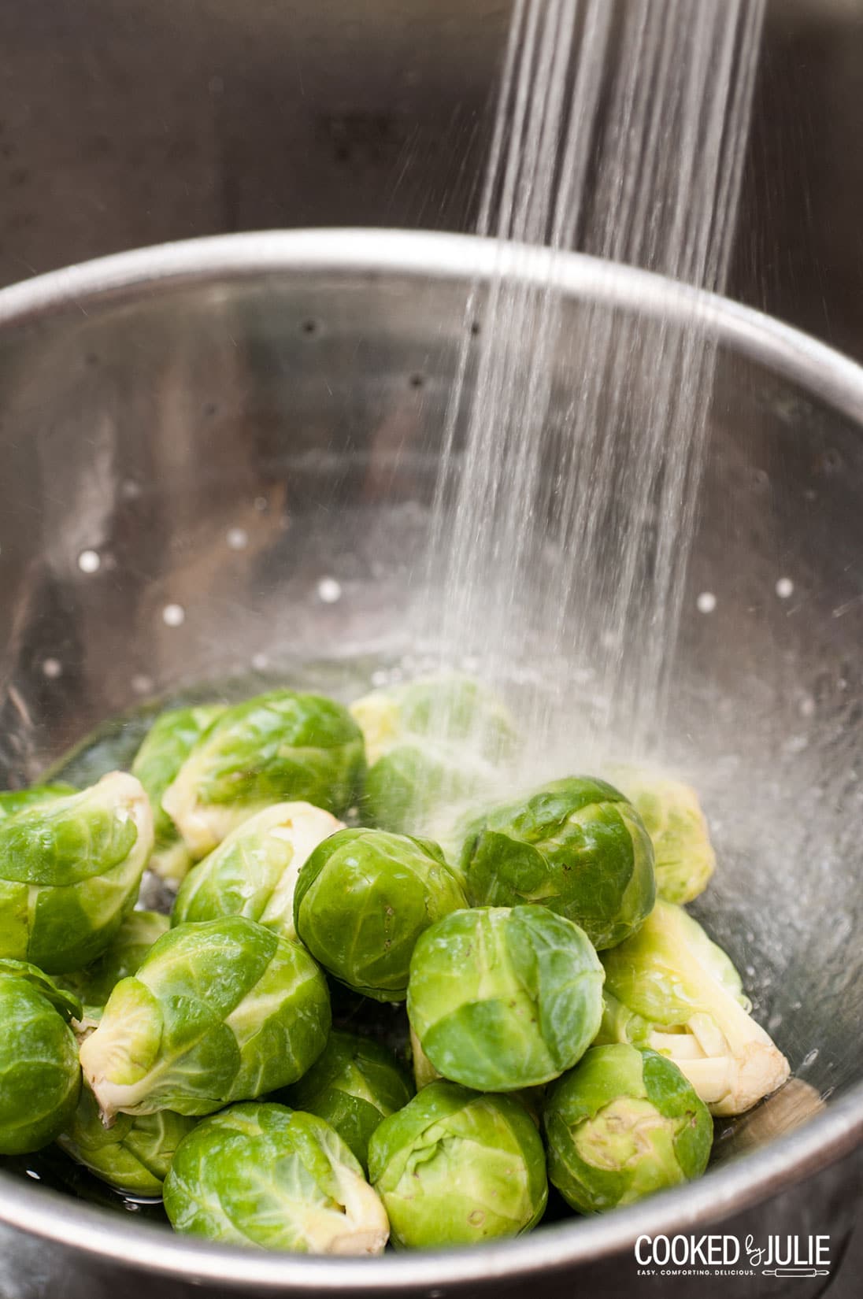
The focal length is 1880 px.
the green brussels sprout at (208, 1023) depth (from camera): 30.6 cm.
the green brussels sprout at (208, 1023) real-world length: 4.2 cm.
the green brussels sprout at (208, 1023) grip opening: 3.0 cm.
